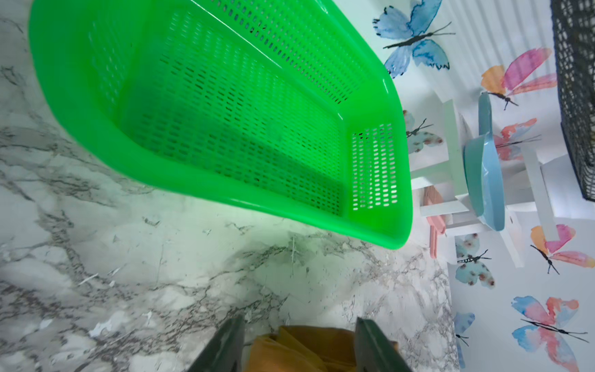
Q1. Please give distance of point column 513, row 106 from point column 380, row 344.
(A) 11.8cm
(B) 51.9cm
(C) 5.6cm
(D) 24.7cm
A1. B

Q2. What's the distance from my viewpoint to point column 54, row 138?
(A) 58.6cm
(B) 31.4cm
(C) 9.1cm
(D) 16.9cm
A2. D

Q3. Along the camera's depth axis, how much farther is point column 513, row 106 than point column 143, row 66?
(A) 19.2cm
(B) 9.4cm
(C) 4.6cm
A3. A

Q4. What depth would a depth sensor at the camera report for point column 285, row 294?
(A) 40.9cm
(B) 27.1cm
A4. B

